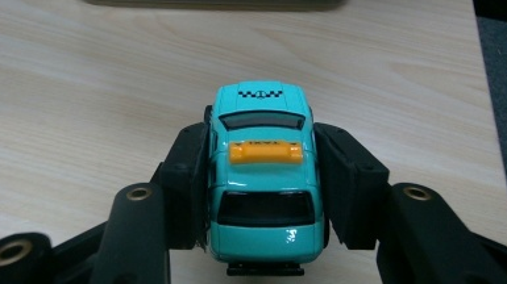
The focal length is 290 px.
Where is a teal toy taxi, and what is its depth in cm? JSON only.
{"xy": [265, 203], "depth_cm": 7.7}
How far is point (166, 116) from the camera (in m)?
0.153
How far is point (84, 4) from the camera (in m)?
0.190
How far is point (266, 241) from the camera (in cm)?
7.4
